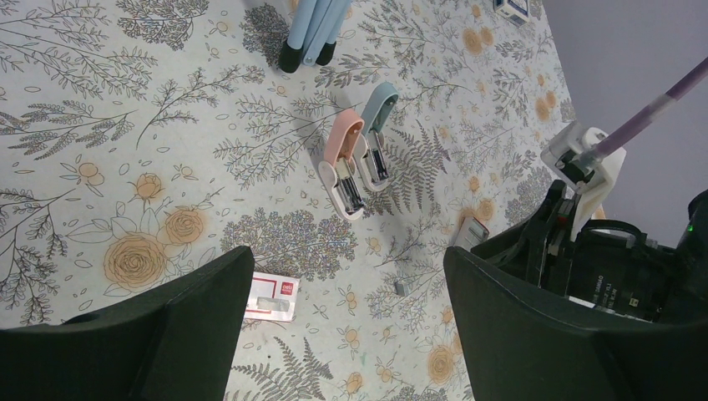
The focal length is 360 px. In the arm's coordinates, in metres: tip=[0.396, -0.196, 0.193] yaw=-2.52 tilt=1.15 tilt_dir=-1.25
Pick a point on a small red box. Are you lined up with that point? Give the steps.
Small red box: at (273, 296)
Spot straight below the gripper: (235, 260)
Offset right in the picture ≈ 0.028 m
Offset up in the picture ≈ -0.029 m
Picture right, in the arm's axes = (cos(yaw), sin(yaw)) = (cos(-2.52), sin(-2.52)) = (-0.813, -0.582)
Picture up, in the arm's axes = (-sin(yaw), cos(yaw)) = (0.582, -0.813)
Move = offset right × picture right + offset up × picture up = 0.028 × (-0.813, -0.582) + (-0.029) × (0.582, -0.813) = (-0.040, 0.007) m
Goal = tip + move = (0.396, -0.196) + (-0.040, 0.007) = (0.356, -0.189) m
Length of the move = √((-0.040)² + 0.007²) = 0.041 m
Lined up (within 0.02 m)? 0.041 ≥ 0.02, so no
